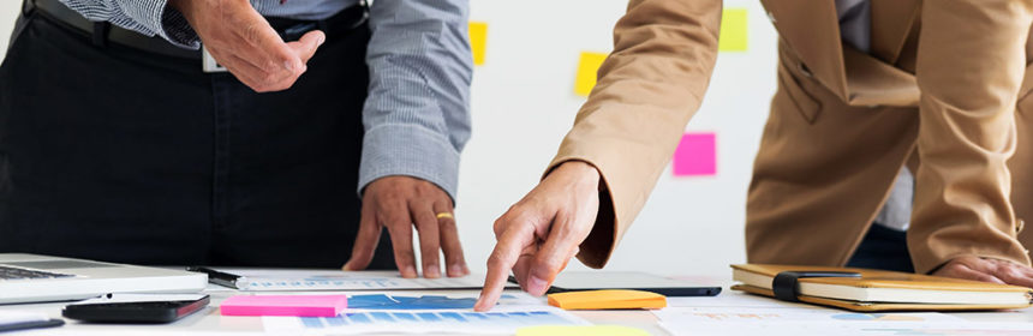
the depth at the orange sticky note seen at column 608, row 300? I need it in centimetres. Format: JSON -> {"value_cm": 107.7}
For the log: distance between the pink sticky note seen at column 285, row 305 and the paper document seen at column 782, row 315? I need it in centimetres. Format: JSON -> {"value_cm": 39.3}
